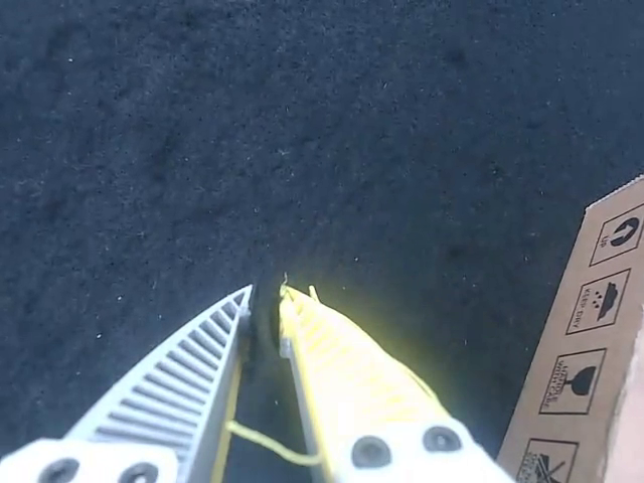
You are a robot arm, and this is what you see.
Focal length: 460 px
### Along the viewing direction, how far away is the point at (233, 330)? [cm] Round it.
Depth: 11 centimeters.

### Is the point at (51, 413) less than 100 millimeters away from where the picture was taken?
no

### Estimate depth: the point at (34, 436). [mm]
About 140 millimeters.

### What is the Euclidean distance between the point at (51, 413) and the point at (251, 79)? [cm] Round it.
Straight line: 15 centimeters.

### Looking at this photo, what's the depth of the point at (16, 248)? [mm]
158 millimeters, roughly.

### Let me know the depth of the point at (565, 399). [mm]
Roughly 150 millimeters from the viewpoint.

